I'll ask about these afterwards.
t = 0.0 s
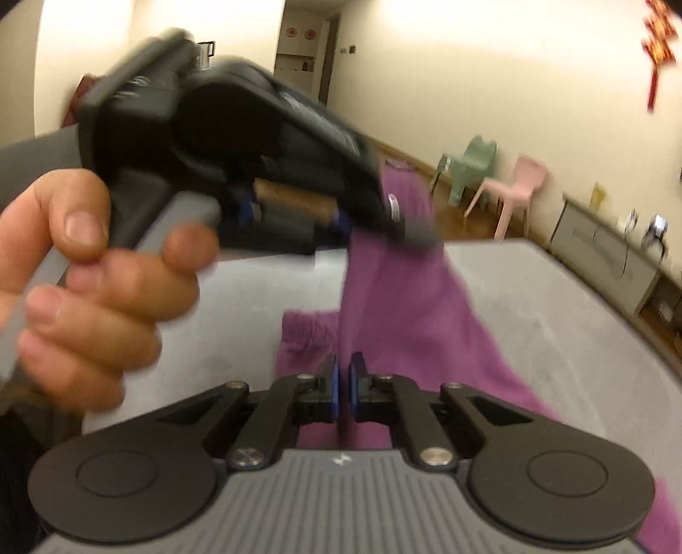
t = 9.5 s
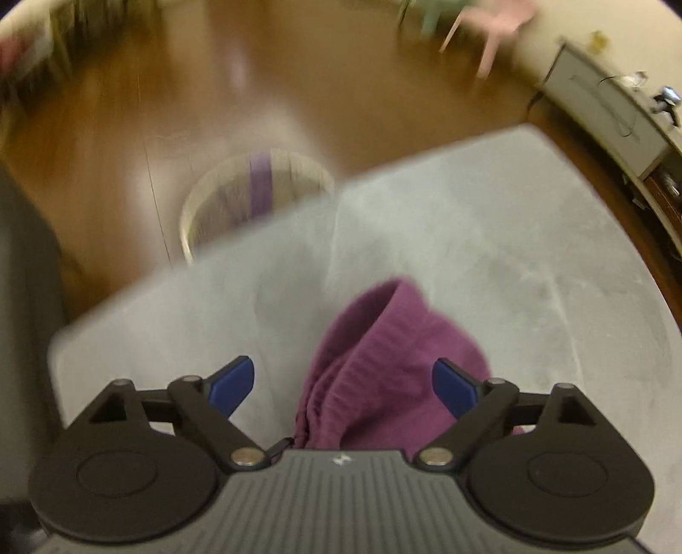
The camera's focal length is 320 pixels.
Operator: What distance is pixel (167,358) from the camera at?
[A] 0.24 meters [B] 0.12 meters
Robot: [A] 0.24 meters
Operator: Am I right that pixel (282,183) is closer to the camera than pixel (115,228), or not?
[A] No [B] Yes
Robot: [B] Yes
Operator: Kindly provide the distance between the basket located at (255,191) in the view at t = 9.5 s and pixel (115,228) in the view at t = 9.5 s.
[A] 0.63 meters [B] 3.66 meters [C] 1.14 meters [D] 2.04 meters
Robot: [A] 0.63 meters
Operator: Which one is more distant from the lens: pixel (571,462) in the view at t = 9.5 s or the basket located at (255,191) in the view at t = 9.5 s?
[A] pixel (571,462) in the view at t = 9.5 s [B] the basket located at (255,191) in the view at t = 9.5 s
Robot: [B] the basket located at (255,191) in the view at t = 9.5 s
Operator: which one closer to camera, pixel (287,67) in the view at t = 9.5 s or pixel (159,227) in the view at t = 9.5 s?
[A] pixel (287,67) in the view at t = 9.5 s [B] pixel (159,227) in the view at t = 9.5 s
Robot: [B] pixel (159,227) in the view at t = 9.5 s
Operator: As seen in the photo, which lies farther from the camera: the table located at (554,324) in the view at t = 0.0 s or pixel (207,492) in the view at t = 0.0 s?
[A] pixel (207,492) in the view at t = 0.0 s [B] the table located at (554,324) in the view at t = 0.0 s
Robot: [B] the table located at (554,324) in the view at t = 0.0 s
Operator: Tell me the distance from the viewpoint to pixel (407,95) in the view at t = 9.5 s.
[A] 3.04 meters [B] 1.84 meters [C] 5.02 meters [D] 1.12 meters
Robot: [D] 1.12 meters
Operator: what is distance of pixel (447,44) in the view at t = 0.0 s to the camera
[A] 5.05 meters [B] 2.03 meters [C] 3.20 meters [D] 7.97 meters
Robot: [B] 2.03 meters
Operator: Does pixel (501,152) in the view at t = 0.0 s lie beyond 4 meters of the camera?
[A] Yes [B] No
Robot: [B] No
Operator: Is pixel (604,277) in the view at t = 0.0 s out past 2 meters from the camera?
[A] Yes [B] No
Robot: [B] No
